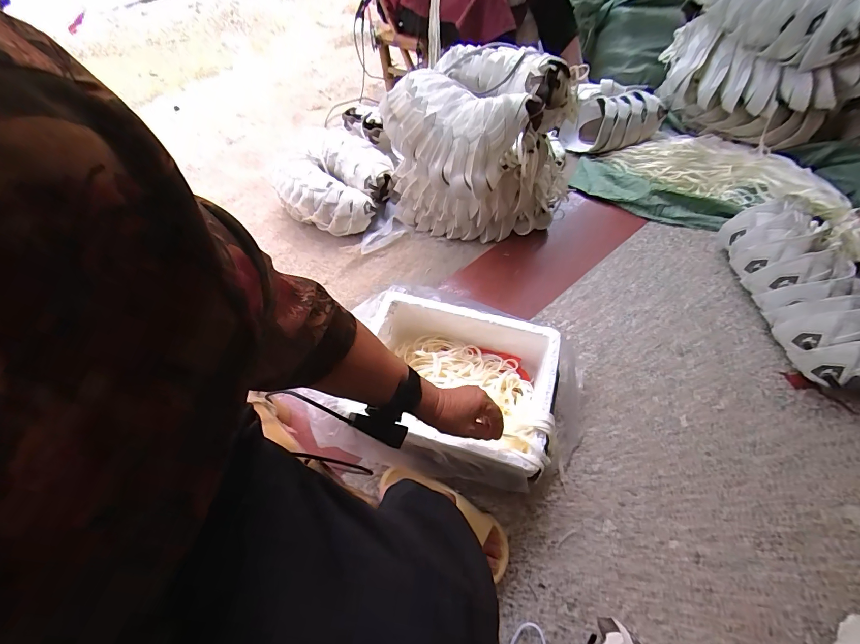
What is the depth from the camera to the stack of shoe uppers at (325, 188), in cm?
118.0
